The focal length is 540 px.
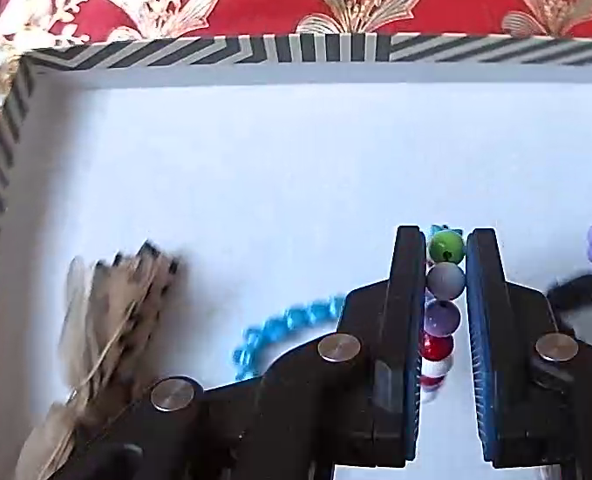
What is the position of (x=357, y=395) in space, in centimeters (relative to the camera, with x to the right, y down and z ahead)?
(0.8, 2.4, 7.9)

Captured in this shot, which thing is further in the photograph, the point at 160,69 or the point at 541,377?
the point at 160,69

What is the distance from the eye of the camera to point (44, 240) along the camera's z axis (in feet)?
0.793

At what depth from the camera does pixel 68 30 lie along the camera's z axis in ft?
0.892

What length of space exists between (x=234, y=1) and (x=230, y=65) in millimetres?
46

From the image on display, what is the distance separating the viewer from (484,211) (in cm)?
22.3

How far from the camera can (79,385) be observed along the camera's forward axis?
7.70 inches

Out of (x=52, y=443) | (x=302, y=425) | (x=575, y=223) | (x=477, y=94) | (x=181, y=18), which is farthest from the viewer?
(x=181, y=18)

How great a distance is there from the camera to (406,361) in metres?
0.084

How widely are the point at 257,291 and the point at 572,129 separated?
0.164m

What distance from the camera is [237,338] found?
0.728 feet

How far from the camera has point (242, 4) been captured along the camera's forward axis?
10.13 inches

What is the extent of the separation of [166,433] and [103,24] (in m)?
0.256

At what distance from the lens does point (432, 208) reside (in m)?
0.226

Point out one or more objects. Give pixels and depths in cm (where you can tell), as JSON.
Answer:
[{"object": "blue bead bracelet", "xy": [292, 329]}, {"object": "white tray", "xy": [362, 52], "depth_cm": 22.4}, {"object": "multicoloured bead bracelet", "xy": [446, 277]}]

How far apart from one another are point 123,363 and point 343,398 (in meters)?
0.151

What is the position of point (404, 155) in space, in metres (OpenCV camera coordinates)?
(0.049, -0.038, 0.234)

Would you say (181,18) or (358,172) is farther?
(181,18)
